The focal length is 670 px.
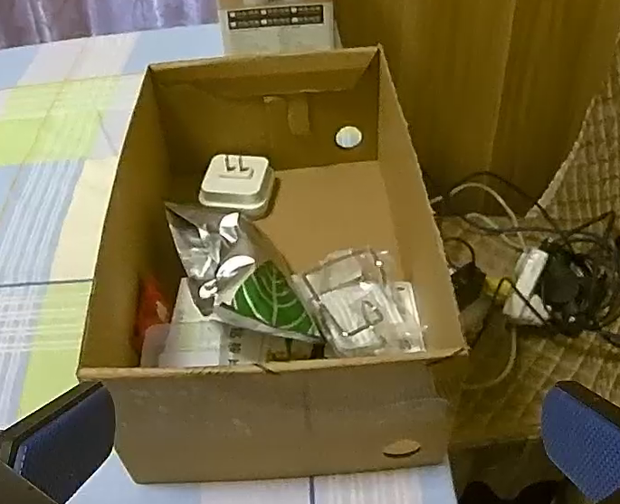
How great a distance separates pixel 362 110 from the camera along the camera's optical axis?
24.83 inches

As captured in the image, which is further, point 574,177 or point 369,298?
point 574,177

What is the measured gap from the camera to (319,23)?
75.7cm

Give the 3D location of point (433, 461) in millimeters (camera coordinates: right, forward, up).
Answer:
(83, 438, -142)

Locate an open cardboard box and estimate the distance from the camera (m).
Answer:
(271,427), 0.391 m

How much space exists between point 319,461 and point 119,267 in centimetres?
18.7

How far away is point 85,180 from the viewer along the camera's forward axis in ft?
2.229

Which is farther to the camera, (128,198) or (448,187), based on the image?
(448,187)

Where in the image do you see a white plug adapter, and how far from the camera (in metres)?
(236, 183), 0.618 metres

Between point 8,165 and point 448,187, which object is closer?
point 8,165

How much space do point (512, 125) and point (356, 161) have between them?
0.527m

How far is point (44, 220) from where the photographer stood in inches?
25.21

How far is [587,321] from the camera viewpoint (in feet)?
2.938

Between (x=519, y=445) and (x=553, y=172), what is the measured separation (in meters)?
0.534

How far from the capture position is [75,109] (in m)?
0.777

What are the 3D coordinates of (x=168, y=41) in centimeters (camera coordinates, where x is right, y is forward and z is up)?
(-19.5, 88.5, 28.8)

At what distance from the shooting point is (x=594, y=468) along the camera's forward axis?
0.104m

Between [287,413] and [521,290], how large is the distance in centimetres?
58.6

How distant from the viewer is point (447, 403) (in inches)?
15.18
